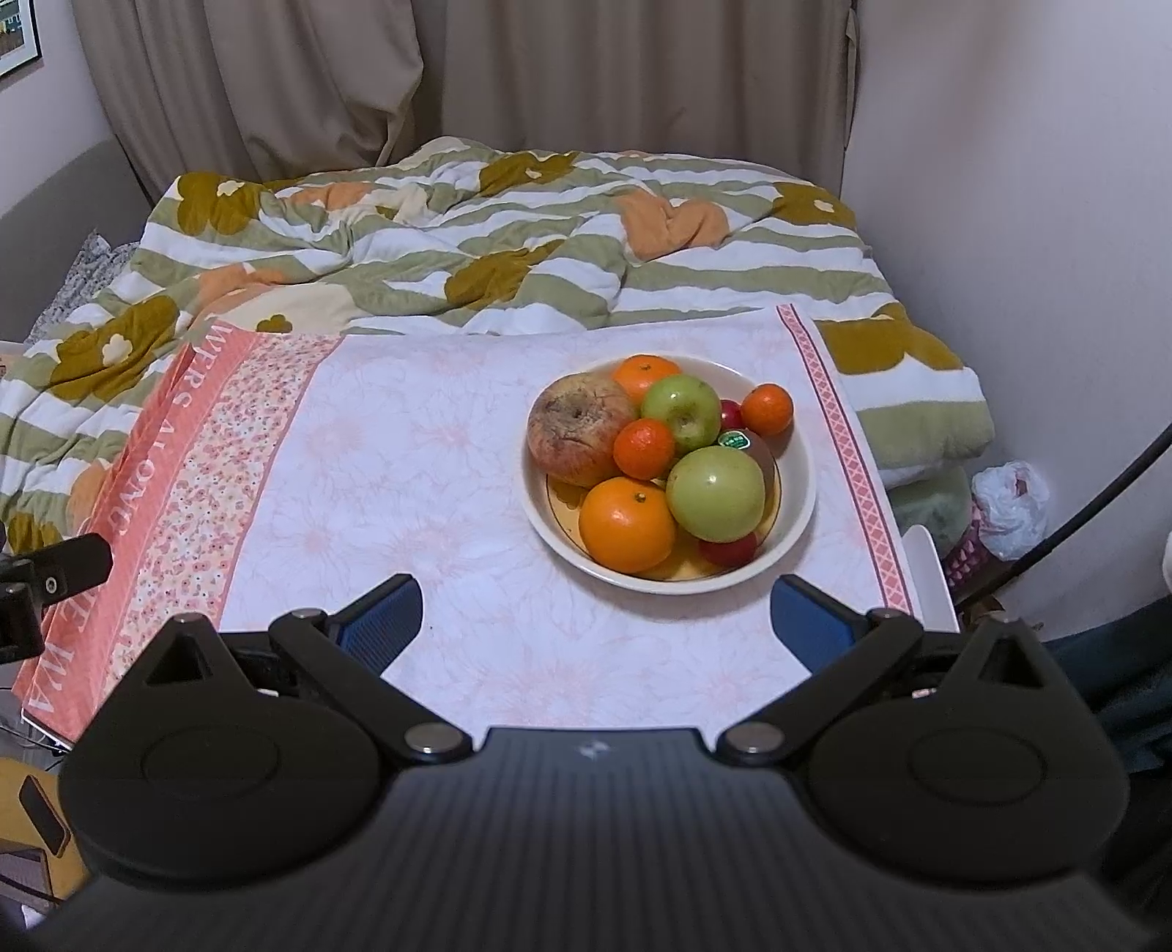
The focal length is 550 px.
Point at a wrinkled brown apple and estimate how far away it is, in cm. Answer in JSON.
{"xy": [578, 429], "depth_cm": 33.2}
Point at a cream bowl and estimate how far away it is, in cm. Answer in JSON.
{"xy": [794, 504], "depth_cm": 34.5}
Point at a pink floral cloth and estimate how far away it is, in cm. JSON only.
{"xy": [411, 455], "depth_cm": 40.7}
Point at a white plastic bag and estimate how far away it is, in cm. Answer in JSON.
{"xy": [1014, 504], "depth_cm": 66.1}
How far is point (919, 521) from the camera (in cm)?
65.4
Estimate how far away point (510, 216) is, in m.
1.01
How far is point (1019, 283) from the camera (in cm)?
66.6
